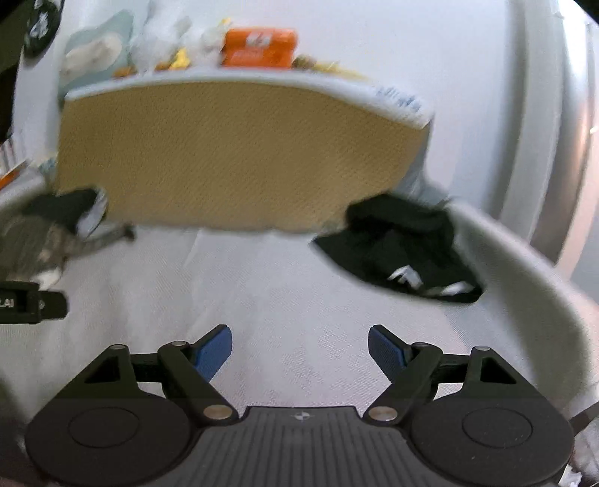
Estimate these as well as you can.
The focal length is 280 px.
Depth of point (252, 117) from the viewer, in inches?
26 inches
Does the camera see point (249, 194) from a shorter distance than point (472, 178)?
Yes
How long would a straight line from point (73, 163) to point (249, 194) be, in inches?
25 inches
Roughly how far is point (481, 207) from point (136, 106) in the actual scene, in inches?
50 inches
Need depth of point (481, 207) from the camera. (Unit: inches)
36 inches
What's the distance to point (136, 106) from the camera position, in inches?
24 inches
